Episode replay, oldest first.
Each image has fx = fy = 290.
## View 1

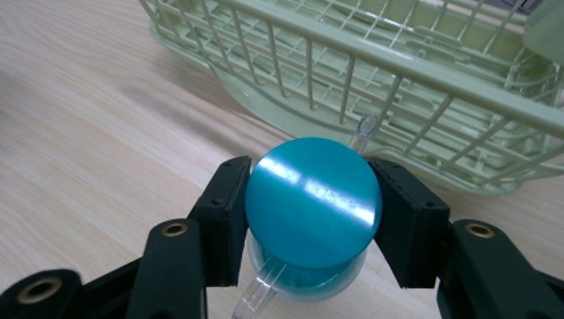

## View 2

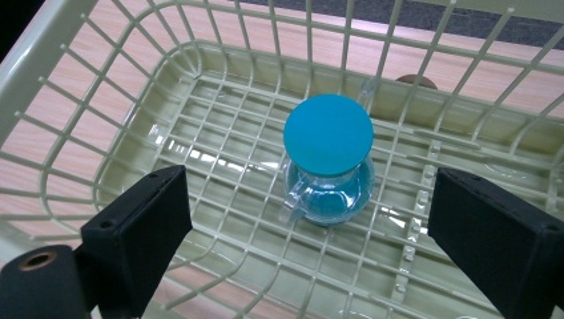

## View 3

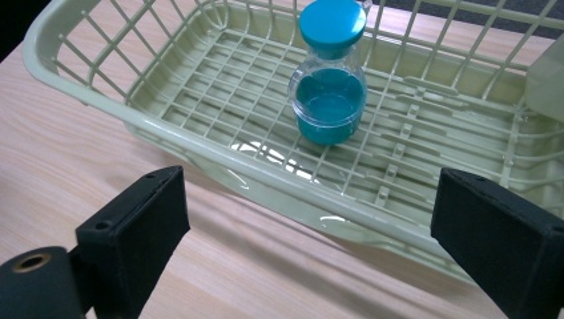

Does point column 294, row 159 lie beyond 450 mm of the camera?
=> no
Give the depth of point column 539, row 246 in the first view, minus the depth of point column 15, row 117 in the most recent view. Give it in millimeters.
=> -132
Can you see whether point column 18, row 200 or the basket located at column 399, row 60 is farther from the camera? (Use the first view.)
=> point column 18, row 200
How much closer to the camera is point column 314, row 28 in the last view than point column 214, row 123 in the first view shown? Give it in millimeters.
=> 134
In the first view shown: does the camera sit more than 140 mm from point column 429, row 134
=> yes
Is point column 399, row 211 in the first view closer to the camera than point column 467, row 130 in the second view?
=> yes
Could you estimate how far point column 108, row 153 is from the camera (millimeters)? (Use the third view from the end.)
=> 303
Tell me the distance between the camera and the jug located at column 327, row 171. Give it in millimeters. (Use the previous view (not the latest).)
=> 132
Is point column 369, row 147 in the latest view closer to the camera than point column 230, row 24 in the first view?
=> yes
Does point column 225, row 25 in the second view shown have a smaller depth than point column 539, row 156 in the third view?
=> no
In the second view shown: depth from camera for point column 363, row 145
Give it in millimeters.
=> 133
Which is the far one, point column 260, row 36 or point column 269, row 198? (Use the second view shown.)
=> point column 260, row 36
